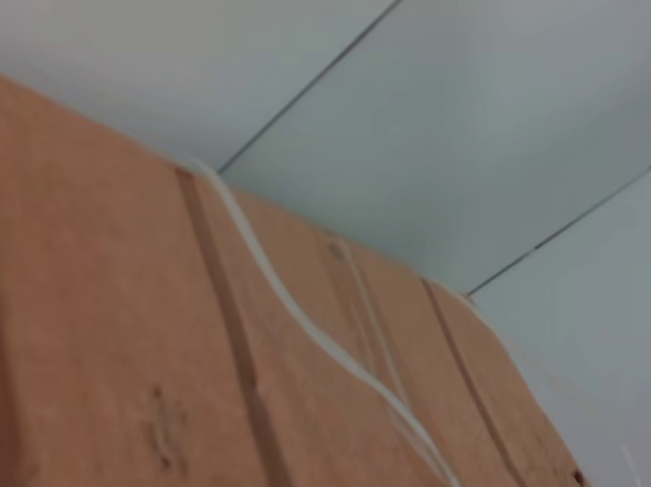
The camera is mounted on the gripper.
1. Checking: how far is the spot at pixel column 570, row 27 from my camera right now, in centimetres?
From where the picture was taken, the spot at pixel column 570, row 27 is about 68.6 centimetres away.
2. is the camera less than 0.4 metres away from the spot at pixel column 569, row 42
No.
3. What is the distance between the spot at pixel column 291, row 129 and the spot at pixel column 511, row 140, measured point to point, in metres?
distance from the spot at pixel column 291, row 129 to the spot at pixel column 511, row 140 is roughly 0.249 metres
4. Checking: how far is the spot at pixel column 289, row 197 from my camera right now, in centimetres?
Looking through the camera, the spot at pixel column 289, row 197 is about 76.1 centimetres away.
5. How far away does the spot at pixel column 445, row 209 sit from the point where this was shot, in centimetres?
The estimated depth of the spot at pixel column 445, row 209 from the camera is 81.0 centimetres.
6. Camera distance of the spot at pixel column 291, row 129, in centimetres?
The camera sees the spot at pixel column 291, row 129 at a depth of 70.4 centimetres.
